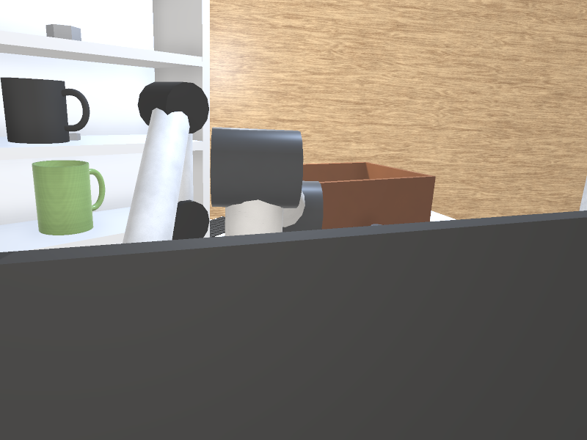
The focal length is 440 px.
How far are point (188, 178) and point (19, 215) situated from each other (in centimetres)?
31.7

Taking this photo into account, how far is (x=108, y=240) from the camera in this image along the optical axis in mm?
701

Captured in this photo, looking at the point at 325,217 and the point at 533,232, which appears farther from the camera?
the point at 325,217

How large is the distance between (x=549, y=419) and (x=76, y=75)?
0.84m

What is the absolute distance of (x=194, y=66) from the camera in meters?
0.76

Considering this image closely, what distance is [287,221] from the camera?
0.70 metres

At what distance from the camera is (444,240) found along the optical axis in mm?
332

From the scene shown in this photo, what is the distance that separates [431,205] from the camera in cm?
108.2

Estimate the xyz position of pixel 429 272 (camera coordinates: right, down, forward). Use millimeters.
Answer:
(103, 40, 334)

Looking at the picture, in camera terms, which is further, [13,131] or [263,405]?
[13,131]

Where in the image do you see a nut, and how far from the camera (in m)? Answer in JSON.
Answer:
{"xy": [63, 31], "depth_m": 0.614}

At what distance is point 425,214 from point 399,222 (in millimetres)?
84

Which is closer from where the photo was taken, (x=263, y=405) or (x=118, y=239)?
(x=263, y=405)

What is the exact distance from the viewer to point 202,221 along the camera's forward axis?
0.69m

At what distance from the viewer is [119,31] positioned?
799 mm

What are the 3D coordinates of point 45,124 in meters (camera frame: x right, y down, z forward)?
(-0.357, -0.138, 0.632)

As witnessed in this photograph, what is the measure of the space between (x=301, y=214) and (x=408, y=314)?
39.6 cm

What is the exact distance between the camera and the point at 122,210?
0.86 meters

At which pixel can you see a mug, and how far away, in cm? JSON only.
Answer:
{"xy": [39, 111], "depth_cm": 62.4}
